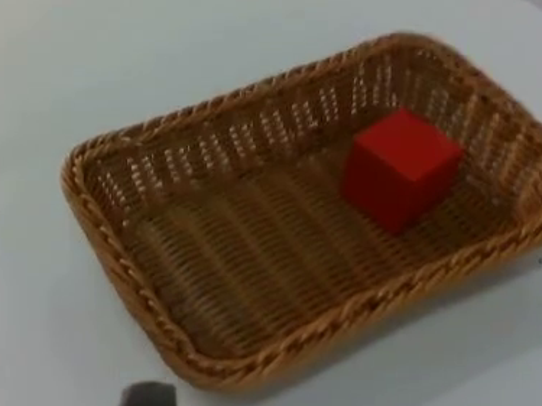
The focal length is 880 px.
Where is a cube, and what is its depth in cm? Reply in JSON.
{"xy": [402, 168], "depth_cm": 53.6}
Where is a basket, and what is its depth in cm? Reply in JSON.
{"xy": [122, 266], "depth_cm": 49.2}
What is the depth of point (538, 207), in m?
0.57
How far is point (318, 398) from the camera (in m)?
0.51
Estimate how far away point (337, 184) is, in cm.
60.3
